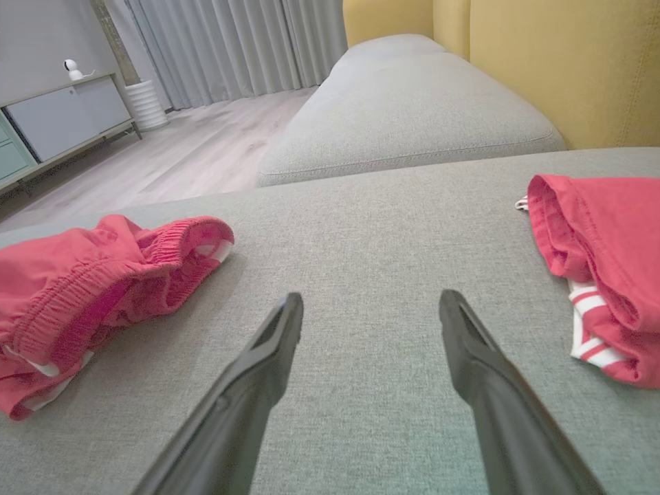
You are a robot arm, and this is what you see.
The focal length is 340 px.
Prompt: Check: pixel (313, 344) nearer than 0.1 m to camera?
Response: no

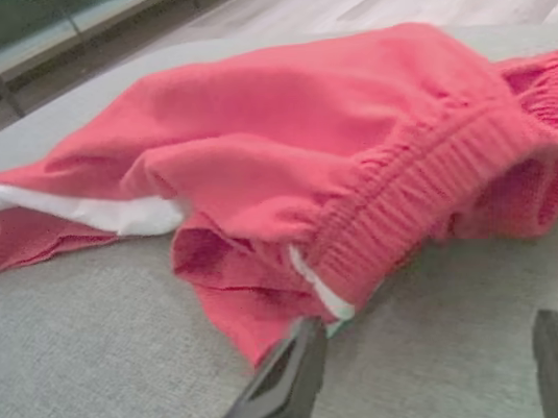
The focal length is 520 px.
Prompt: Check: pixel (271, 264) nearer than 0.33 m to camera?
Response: yes

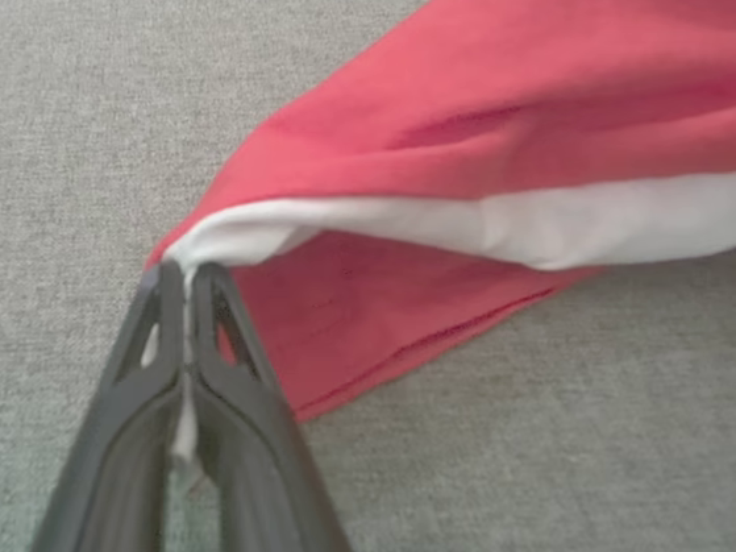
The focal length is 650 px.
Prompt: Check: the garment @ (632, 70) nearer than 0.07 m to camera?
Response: no

